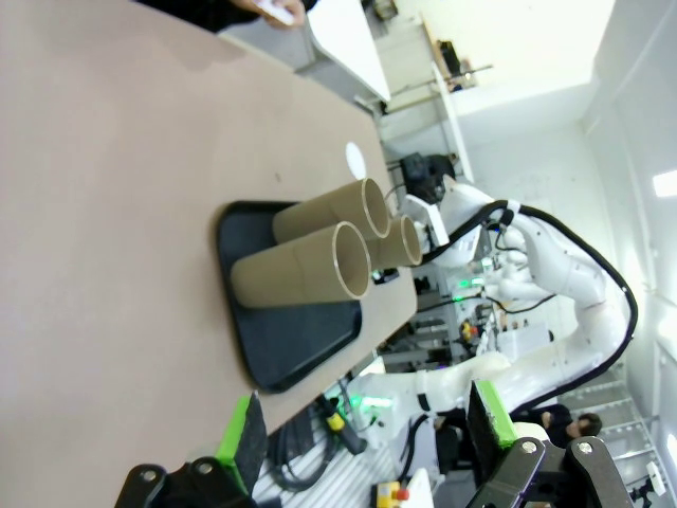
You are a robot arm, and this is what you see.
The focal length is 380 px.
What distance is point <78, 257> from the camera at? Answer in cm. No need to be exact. Looks like 30 cm.
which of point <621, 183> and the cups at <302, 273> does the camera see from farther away I'd go with point <621, 183>.
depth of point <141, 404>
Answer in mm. Depth: 321 mm.
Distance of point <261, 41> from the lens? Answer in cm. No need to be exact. 230 cm from the camera.
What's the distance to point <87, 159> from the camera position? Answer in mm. It's 315 mm away.
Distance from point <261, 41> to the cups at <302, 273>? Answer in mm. Straight line: 2465 mm.
